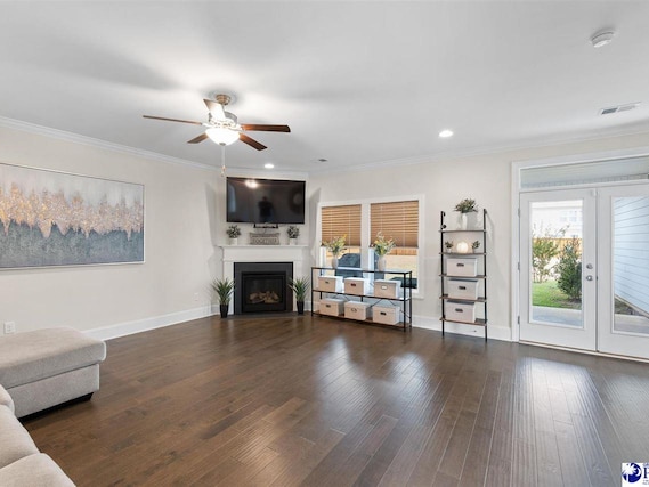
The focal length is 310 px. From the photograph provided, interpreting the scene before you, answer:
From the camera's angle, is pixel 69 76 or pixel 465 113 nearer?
pixel 69 76

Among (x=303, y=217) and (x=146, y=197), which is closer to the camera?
(x=146, y=197)

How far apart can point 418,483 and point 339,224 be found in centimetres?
448

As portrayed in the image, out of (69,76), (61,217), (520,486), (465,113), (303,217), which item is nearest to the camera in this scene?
(520,486)

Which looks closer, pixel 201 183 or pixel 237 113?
pixel 237 113

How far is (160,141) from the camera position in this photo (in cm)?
433

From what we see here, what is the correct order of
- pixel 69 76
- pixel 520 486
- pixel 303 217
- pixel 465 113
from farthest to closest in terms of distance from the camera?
pixel 303 217
pixel 465 113
pixel 69 76
pixel 520 486

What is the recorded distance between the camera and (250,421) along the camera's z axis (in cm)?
239

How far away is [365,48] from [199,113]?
1968mm

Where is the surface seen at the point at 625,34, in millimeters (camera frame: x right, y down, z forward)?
(1994, -1382, 2040)

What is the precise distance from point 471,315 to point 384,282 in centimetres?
134

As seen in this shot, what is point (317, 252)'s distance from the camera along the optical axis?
609cm

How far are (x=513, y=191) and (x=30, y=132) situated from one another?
6.17 m

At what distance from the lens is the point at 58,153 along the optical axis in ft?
13.1

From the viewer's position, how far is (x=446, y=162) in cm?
482

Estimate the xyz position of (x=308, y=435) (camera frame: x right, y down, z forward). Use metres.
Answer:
(-0.11, 1.36, 2.22)

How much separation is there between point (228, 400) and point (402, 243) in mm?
3574

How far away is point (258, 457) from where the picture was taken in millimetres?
1992

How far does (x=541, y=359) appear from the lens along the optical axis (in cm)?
364

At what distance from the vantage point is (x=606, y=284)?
376cm

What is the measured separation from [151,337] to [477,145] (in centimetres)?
536

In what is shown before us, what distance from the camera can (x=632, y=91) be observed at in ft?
9.17

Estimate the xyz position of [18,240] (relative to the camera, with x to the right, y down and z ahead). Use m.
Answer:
(-3.54, -0.04, 3.67)
